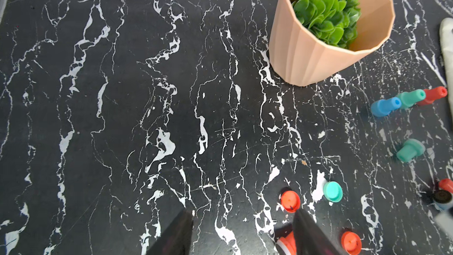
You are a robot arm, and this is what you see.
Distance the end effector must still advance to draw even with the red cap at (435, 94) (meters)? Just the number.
0.226
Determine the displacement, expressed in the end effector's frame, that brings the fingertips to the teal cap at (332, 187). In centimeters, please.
right 12.7, then down 12.1, then forward 13.3
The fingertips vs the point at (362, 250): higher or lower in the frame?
Higher
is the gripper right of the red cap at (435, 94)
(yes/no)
No
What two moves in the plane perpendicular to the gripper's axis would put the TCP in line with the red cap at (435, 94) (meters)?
right 0.318, then down 0.022
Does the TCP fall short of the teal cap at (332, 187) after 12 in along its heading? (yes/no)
No
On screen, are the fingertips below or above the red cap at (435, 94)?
Below
